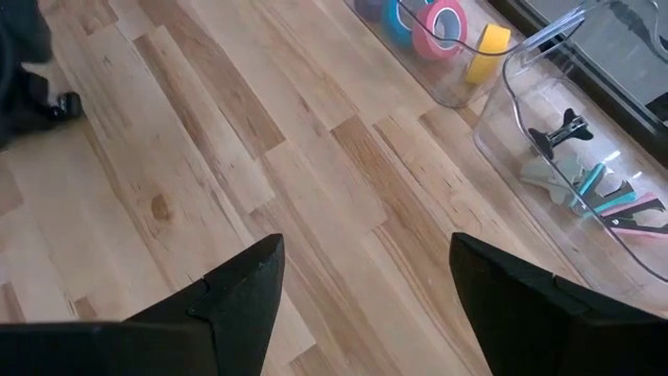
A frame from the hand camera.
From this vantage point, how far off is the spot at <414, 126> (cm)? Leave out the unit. 38.7
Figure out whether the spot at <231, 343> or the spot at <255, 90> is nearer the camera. spot at <231, 343>
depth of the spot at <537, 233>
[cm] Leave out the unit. 34.8
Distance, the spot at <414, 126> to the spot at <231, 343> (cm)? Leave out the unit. 35.2
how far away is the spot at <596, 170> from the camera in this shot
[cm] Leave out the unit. 35.0
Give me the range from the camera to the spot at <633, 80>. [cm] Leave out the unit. 39.7
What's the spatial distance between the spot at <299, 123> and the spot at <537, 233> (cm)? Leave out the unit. 28.0
